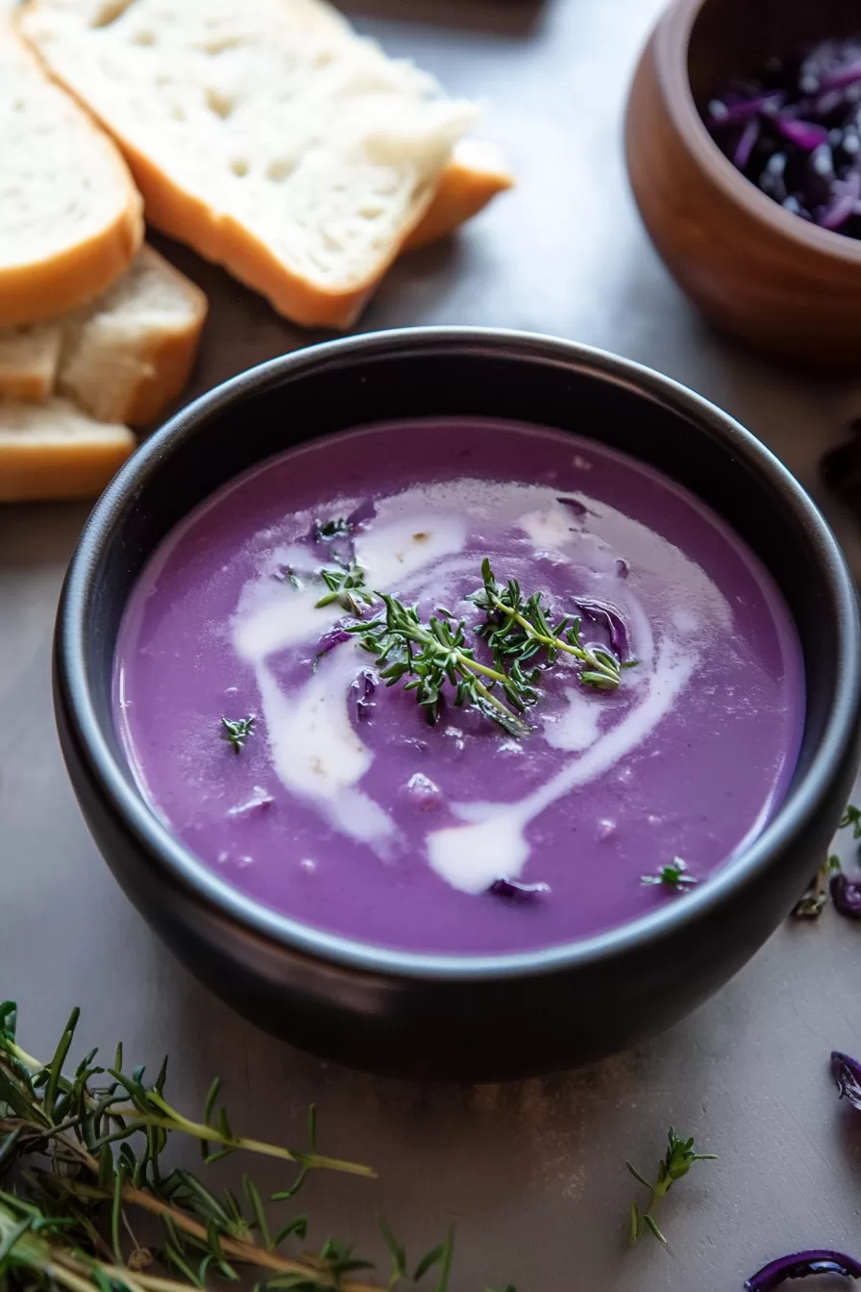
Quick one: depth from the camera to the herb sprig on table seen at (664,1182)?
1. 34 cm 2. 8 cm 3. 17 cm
1
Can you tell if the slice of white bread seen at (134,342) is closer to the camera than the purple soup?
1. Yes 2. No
2
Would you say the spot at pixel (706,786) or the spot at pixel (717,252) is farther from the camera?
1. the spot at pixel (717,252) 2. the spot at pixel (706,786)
1
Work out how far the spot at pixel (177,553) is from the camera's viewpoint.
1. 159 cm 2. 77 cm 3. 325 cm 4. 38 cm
4
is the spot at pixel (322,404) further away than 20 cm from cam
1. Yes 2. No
1
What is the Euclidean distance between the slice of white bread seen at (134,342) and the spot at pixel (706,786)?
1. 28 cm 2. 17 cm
2
